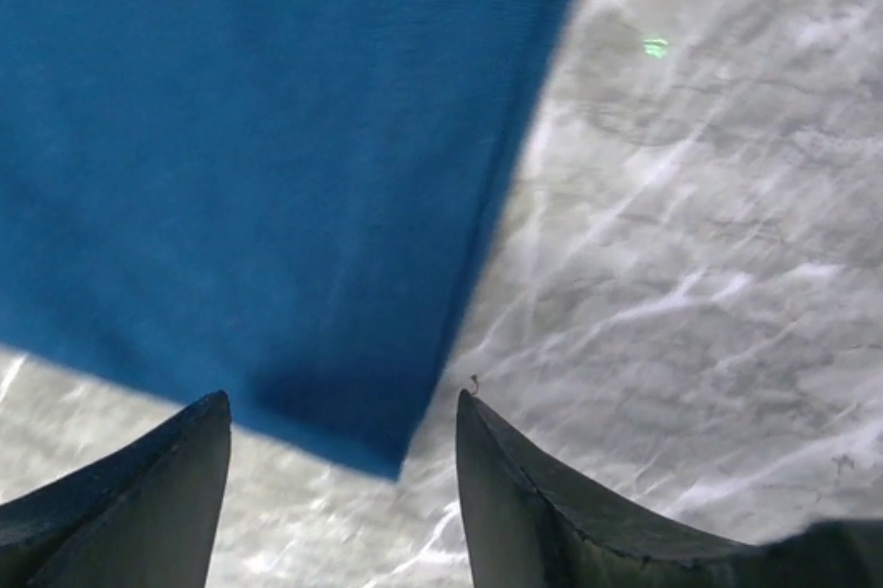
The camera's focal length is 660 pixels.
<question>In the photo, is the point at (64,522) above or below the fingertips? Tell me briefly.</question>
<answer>The point at (64,522) appears below the fingertips in the photo.</answer>
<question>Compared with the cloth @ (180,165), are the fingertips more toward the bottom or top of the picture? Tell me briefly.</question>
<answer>The fingertips are nearer the bottom of the picture than the cloth @ (180,165).</answer>
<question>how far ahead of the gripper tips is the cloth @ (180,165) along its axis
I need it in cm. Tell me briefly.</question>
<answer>The cloth @ (180,165) lies ahead of the gripper tips, along the gripper axis, by 3.2 centimetres.</answer>
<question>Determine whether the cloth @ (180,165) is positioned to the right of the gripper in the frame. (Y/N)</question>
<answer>N</answer>
